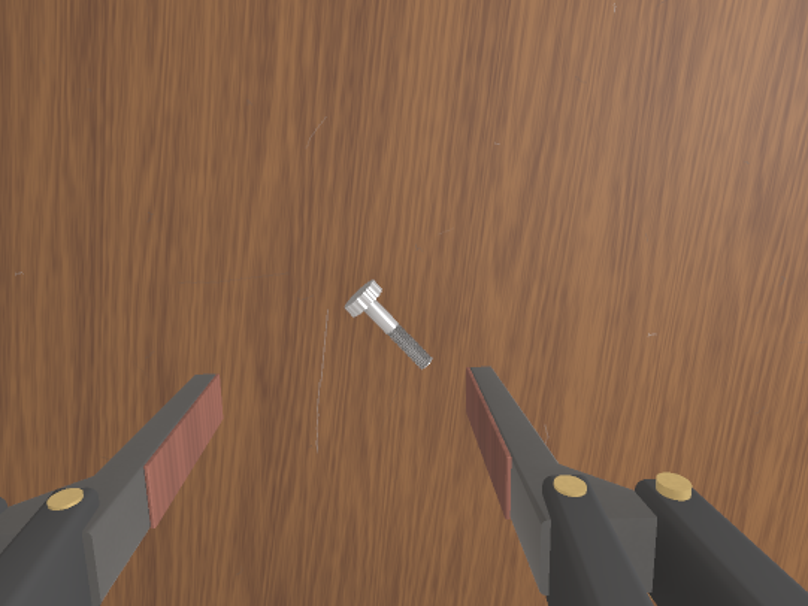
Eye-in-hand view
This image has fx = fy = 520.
(1) Does the bolt appear on the right-hand side relative to the gripper? Write 1 for yes and 0 for no.
Solution: 1
(2) Of point (x=175, y=245) and point (x=15, y=127), which do my fingertips lie closer to? Tell me briefly.
Solution: It's point (x=175, y=245) that's closer.
(3) What is the depth gap between the gripper fingertips and the bolt, along the approach direction only? Tell me briefly.
Solution: 5.3 cm from the fingertips.
